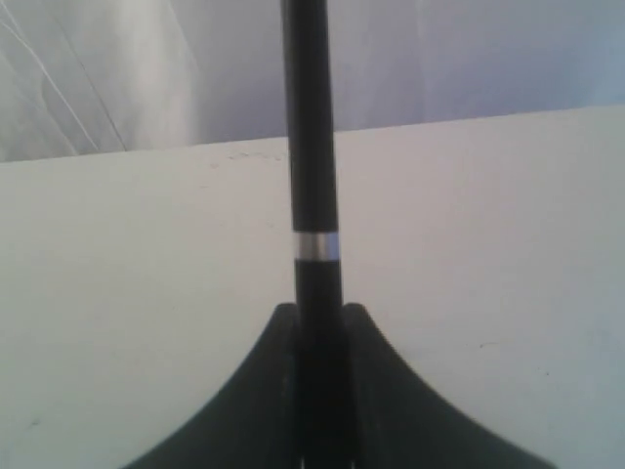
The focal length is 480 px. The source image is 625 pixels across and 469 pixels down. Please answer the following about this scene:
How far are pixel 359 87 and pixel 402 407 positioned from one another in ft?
1.66

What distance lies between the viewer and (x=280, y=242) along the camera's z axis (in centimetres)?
40.2

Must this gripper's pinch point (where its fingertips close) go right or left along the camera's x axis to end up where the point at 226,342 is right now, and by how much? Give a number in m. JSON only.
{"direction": "left", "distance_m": 0.062}

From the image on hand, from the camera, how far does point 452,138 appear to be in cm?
45.1

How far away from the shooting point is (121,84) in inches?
24.09

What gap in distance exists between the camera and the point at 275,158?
492 millimetres

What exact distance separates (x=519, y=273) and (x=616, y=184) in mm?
115

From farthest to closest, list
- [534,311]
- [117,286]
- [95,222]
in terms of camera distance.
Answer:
1. [95,222]
2. [117,286]
3. [534,311]

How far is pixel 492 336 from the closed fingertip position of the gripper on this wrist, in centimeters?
21.6

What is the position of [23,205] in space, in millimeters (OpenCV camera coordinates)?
(-317, -9, 535)

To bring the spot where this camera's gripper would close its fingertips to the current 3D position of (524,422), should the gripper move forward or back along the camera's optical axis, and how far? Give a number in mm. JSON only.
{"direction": "forward", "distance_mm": 142}

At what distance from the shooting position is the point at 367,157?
459 mm

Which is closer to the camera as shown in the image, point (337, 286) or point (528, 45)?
point (337, 286)

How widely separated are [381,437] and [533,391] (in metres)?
0.24

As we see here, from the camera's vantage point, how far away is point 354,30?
0.51 m

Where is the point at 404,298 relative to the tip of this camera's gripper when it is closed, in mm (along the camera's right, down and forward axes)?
(63, 25, 215)

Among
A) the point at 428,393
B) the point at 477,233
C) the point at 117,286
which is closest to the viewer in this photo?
the point at 428,393

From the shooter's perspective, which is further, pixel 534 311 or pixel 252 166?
pixel 252 166

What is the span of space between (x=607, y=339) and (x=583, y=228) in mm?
90

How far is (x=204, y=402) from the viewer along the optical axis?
31.4 cm

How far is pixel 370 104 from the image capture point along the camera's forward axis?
56.1 centimetres

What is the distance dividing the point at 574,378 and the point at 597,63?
0.35 meters

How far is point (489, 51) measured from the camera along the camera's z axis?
49.5 centimetres

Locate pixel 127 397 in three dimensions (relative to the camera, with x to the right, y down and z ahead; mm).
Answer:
(-125, 124, 329)

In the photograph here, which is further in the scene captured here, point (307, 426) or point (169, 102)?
point (169, 102)

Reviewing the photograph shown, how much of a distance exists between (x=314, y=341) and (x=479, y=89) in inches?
19.26

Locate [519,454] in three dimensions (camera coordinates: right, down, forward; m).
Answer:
(0.027, 0.031, 0.062)
